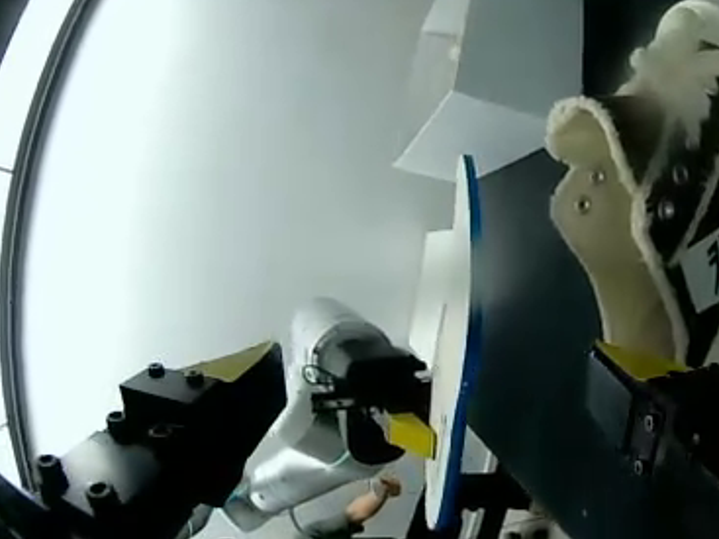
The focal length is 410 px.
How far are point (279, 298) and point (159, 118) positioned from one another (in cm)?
88.9

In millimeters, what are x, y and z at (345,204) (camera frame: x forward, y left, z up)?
(1565, 54, 244)

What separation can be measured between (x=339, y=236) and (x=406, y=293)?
33.8cm

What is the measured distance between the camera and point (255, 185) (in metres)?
1.541

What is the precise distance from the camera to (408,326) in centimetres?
161.8

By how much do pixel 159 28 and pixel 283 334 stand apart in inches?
56.28

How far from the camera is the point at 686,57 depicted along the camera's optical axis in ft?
0.425

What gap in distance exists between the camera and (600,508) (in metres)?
0.239

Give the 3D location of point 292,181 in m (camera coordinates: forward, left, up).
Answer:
(1.547, 0.260, 0.329)

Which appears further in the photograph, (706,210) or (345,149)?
(345,149)

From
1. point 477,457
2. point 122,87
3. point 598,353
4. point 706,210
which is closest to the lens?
point 598,353

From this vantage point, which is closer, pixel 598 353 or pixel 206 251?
pixel 598 353

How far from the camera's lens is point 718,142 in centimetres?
12.9

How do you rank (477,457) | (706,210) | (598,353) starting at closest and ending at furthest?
(598,353) → (706,210) → (477,457)

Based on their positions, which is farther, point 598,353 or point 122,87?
point 122,87

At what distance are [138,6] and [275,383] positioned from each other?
2100 millimetres

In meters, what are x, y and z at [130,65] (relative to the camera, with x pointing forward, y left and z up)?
(1.479, 1.074, 0.832)

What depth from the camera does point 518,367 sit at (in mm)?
429

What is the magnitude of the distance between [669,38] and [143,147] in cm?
177.2

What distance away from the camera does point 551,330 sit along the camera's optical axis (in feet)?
1.213

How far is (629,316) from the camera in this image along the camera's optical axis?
0.657 ft

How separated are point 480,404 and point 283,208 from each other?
1202 millimetres

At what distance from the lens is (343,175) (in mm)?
1554
